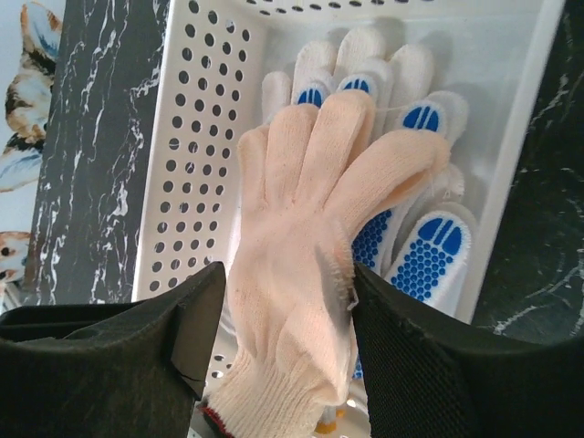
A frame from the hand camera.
[request] which one closer to camera, the spot at (392, 151) or the spot at (127, 126)?
[reply] the spot at (392, 151)
[request] Tell me if the spot at (535, 140) is beyond 33cm from the camera.
[reply] no
[request] the spot at (196, 189) or the spot at (73, 116) nearer to camera
[reply] the spot at (196, 189)
[request] Given 2cm, is the spot at (522, 361) nearer the camera than that?
[reply] no
[request] Looking at this photo, what's the depth of the spot at (261, 302)?
[reply] 21.2cm
[request] How far apart, point to point, are the spot at (522, 361) and the spot at (73, 116)?
[reply] 56.8cm
